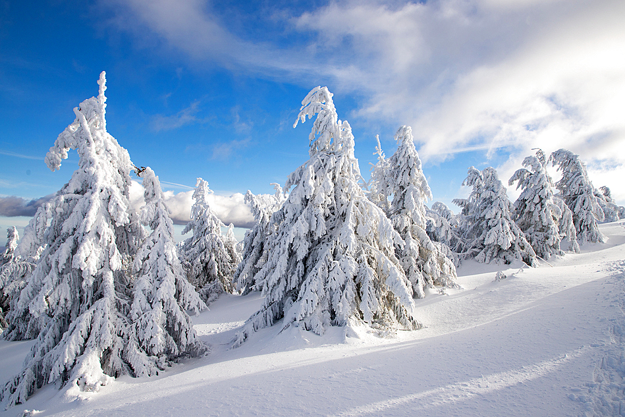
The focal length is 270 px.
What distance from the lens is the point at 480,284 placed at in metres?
13.8

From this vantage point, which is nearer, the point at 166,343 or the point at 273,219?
the point at 166,343

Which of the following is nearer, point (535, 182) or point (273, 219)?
point (273, 219)

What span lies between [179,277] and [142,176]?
4.00 m

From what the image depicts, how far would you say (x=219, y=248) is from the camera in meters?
23.6

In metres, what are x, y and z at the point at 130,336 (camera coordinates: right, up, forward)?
(-5.83, -4.11, 8.79)

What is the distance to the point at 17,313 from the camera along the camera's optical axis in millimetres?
8842

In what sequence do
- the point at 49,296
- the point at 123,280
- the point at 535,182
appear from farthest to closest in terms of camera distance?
the point at 535,182, the point at 123,280, the point at 49,296

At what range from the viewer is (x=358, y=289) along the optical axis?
9947 mm

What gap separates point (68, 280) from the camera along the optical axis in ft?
28.4

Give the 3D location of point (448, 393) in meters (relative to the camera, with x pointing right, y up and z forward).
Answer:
(2.66, -3.61, 5.21)

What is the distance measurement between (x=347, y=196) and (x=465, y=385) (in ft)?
22.8

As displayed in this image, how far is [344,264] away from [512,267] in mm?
15912

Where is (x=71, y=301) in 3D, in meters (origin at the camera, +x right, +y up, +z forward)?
(-7.67, -2.97, 8.77)

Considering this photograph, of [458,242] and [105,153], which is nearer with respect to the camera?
[105,153]

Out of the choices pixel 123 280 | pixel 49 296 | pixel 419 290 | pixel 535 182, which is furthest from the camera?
pixel 535 182

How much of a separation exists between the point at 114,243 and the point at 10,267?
24116 mm

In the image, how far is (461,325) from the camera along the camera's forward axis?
402 inches

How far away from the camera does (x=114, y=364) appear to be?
8432 millimetres

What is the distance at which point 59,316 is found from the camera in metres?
8.95

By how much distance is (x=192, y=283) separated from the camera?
885 inches

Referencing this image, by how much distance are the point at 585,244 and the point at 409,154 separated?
21132mm

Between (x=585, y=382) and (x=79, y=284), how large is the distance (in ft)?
43.7
